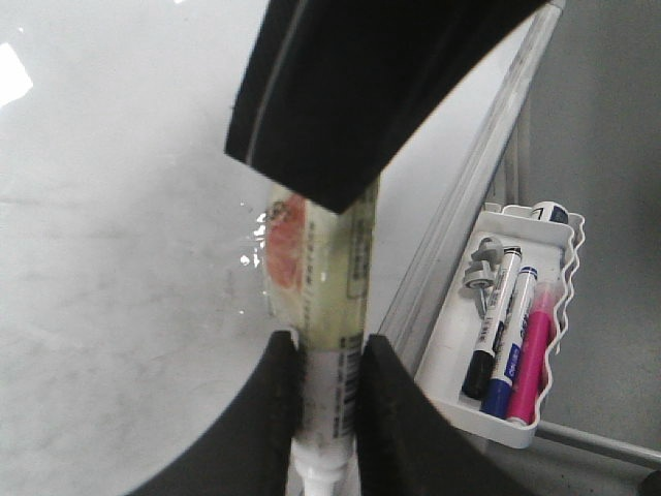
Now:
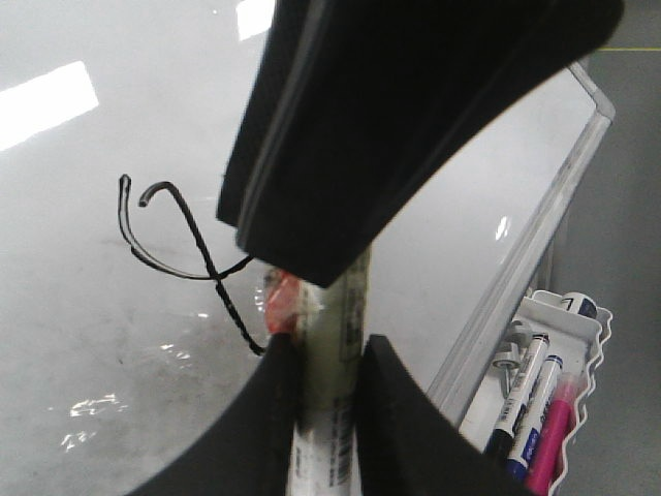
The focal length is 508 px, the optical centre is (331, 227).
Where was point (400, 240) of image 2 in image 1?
hidden
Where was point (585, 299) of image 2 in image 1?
[555, 206]
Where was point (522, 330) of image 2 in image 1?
[492, 246]
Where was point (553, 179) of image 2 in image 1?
[504, 76]
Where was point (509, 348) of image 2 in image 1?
[481, 267]
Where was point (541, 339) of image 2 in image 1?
[513, 253]
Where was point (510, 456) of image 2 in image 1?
[493, 375]
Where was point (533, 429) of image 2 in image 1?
[513, 345]
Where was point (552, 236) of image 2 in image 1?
[508, 136]
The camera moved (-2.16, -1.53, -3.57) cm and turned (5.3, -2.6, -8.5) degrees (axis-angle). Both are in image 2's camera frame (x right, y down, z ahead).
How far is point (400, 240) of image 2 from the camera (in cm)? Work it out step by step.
Match in image 1: hidden, so can't triangulate
Depth: about 27.1 cm
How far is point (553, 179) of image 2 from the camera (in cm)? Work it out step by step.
Match in image 1: (504, 76)
Lens distortion: small
Without the rotation = (504, 76) rotated by (-5.3, 2.6, 8.5) degrees = (543, 152)
Shift in y = 152 - 179 = -27 px
Pixels from centre = 152 - 227 = -75 px
Depth = (focal length * move down - pixels from centre * move ahead) / shift = (508 * (-1.53) - (-75) * (-3.57)) / (-27) = (-777.24 - 267.75) / (-27) = -1044.99 / (-27) = 38.7 cm
